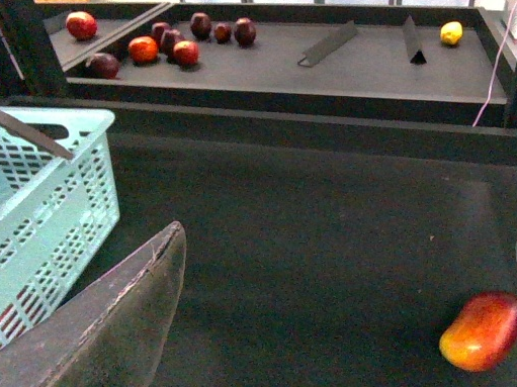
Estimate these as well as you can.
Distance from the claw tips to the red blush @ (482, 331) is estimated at 42.8 centimeters.
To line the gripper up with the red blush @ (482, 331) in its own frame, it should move 17.4 centimeters right and 33.0 centimeters down.
